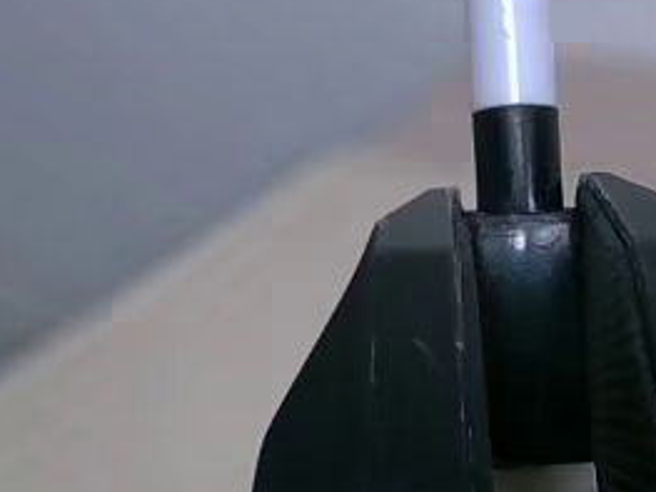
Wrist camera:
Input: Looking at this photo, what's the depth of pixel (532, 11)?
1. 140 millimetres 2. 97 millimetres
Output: 2
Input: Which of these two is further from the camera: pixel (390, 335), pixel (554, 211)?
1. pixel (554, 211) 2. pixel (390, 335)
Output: 1
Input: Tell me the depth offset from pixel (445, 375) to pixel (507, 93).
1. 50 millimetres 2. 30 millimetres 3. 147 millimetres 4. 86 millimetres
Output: 2
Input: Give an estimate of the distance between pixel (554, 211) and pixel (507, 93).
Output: 13 millimetres
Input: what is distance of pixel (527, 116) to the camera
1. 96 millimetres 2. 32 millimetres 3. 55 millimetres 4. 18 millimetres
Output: 1
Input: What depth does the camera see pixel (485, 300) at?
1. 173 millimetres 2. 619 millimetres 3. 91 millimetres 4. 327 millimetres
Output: 3
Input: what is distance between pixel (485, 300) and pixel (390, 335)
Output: 22 millimetres
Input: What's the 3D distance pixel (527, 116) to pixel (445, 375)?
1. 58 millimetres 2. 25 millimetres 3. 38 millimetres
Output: 3
